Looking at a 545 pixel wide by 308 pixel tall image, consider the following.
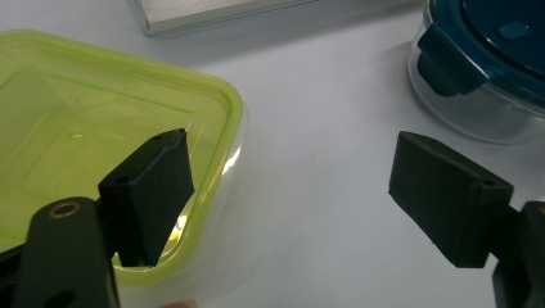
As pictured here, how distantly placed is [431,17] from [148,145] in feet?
0.62

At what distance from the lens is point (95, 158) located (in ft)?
0.59

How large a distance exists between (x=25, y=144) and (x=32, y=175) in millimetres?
24

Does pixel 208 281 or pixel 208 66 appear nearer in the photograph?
pixel 208 281

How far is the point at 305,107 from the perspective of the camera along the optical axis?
219mm

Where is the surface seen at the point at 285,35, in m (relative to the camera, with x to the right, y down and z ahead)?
(0.012, -0.109, 0.254)

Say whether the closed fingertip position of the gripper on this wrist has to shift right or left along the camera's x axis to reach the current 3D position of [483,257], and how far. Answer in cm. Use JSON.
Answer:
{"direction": "right", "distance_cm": 5.4}

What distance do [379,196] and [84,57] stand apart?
203 millimetres

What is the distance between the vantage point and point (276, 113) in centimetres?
21.2

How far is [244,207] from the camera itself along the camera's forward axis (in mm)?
176

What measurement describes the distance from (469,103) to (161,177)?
245mm

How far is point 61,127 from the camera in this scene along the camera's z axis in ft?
0.61

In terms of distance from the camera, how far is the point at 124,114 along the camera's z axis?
7.75 inches

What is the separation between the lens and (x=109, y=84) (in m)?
0.16

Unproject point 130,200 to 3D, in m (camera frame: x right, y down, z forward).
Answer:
(-0.036, 0.012, 0.071)

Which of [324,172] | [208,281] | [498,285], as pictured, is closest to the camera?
[498,285]

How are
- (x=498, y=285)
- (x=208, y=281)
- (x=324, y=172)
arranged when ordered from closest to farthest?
1. (x=498, y=285)
2. (x=208, y=281)
3. (x=324, y=172)

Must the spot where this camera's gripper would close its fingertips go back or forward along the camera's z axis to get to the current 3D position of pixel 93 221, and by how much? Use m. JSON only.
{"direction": "back", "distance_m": 0.044}

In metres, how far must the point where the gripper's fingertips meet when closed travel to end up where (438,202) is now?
0.06

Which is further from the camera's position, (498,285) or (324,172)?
(324,172)

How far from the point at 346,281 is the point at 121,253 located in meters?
0.13

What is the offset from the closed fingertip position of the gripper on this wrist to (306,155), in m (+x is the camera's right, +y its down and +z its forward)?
(0.019, 0.006, 0.091)

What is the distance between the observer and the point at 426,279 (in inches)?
6.60

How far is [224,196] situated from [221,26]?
0.526ft

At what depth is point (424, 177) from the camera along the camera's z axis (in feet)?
0.29

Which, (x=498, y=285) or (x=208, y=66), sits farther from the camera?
(x=208, y=66)

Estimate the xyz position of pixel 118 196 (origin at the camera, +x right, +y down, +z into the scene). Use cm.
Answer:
(-3.9, 1.1, 7.1)
